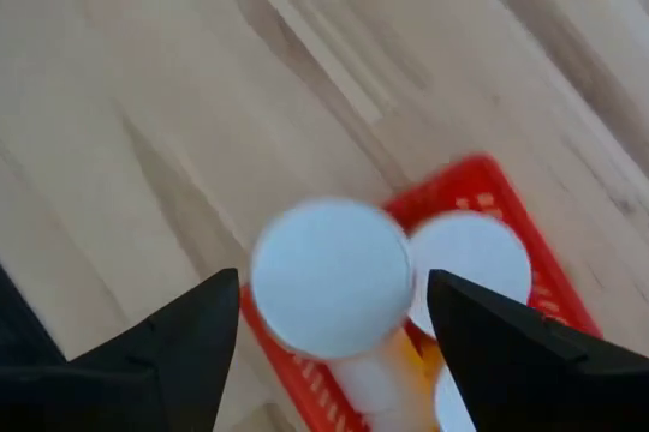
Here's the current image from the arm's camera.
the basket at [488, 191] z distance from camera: 14.1 centimeters
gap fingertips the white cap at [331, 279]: 0.3 centimeters
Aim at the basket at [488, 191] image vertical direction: Up
